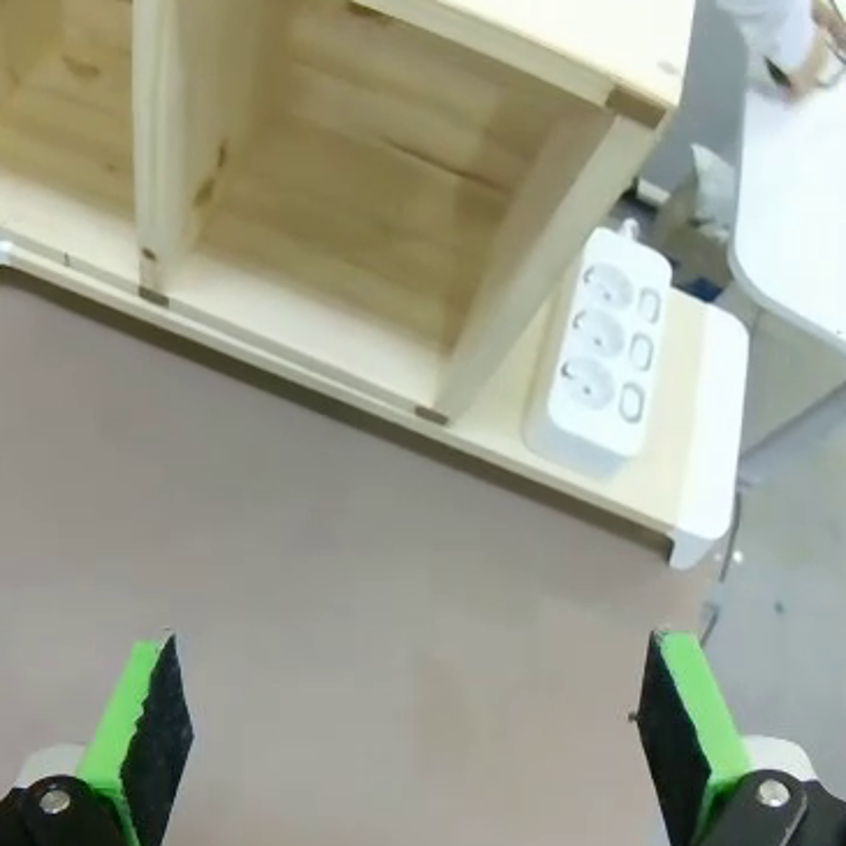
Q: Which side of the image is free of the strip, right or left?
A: left
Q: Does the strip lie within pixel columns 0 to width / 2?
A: no
